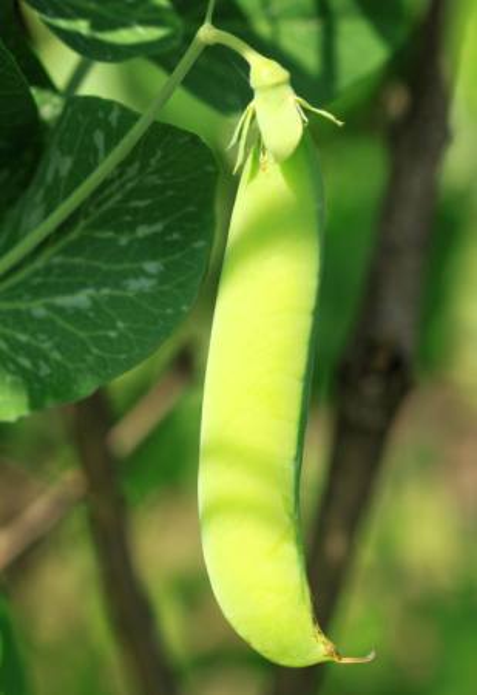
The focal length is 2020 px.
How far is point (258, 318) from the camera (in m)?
0.298
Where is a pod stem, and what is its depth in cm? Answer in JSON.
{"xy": [227, 42], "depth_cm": 29.7}
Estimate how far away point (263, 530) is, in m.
0.303
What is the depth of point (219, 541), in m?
0.304
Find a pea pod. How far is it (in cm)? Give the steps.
Pixel: (264, 408)
Opposite edges: (260, 649), (269, 162)
Size in the image = √((269 − 260)² + (649 − 162)²) = 487 px
Real size ≈ 7.2 cm
Distance = focal length × real size ÷ size in the image = 2020 × 7.2 ÷ 487 = 29.9 cm
